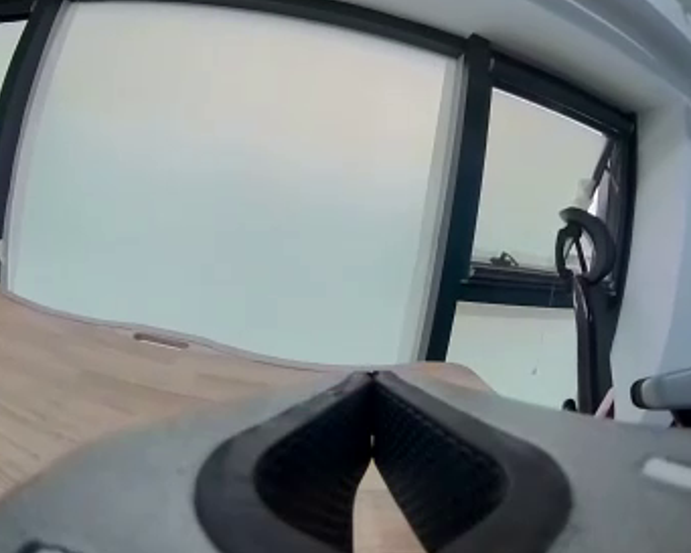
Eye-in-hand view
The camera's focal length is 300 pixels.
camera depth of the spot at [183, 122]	868 mm
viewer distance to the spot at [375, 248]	1017 mm
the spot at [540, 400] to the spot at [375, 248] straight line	1014 mm
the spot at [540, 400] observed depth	1184 mm
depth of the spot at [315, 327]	1040 mm
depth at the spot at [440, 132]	967 mm
